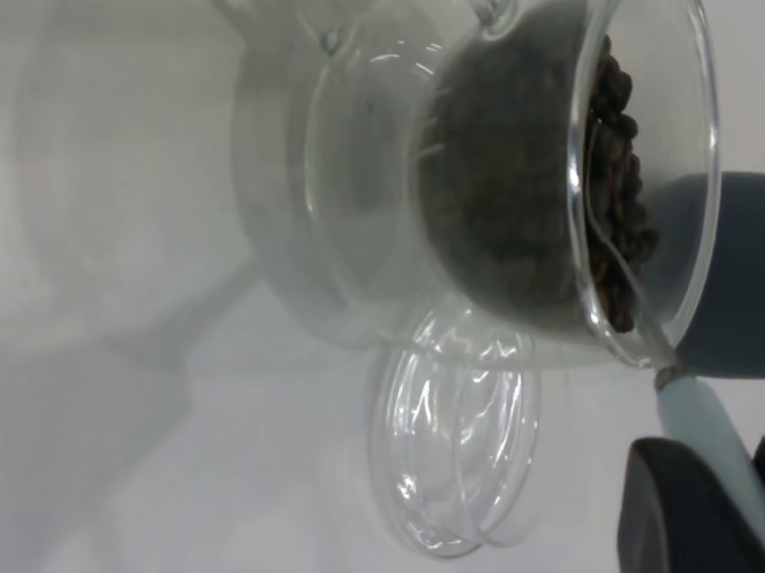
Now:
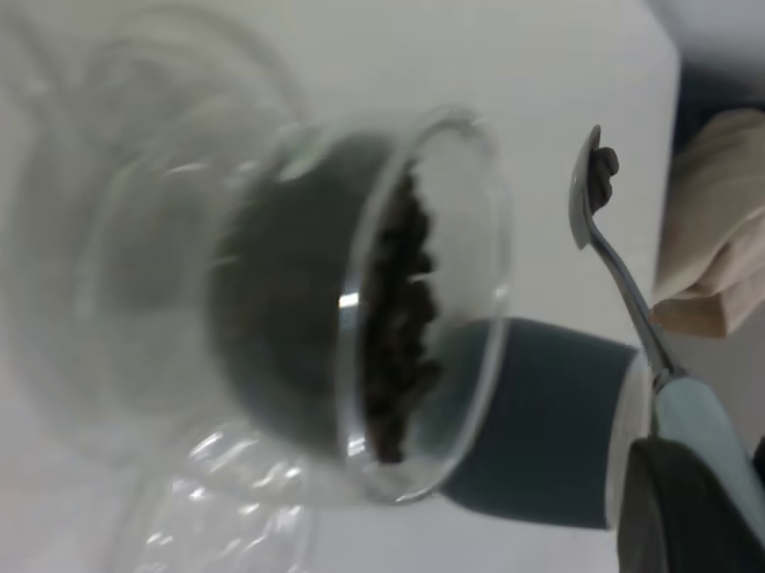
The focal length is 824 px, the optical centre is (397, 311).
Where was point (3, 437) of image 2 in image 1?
[260, 325]
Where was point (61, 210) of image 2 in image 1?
[277, 114]
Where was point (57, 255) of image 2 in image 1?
[280, 156]
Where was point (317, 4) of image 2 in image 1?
out of view
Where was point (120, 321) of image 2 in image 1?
[339, 214]
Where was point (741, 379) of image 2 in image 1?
out of view
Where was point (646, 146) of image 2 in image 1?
out of view
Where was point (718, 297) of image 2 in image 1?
out of view
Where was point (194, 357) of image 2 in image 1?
[405, 244]
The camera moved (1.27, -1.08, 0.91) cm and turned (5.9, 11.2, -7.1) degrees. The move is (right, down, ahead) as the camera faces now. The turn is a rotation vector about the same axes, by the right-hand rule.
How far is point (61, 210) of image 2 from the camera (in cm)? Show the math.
Match in image 1: (277, 114)
Lens distortion: small
Without the rotation = (277, 114) rotated by (-5.9, -11.2, 7.1) degrees = (131, 171)
Parallax in x = 131 − 61 = 70 px
Pixels from centre = 131 − 397 = -266 px
Depth = (focal length × move right − pixels from centre × move ahead) / parallax = (824 × 1.27 − (-266) × 0.91) / 70 = (1046.48 − (-242.06)) / 70 = 1288.54 / 70 = 18.4 cm
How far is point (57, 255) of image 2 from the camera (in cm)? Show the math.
Match in image 1: (280, 156)
Lens distortion: small
Without the rotation = (280, 156) rotated by (-5.9, -11.2, 7.1) degrees = (128, 214)
Parallax in x = 128 − 57 = 71 px
Pixels from centre = 128 − 397 = -269 px
Depth = (focal length × move right − pixels from centre × move ahead) / parallax = (824 × 1.27 − (-269) × 0.91) / 71 = (1046.48 − (-244.79)) / 71 = 1291.27 / 71 = 18.2 cm
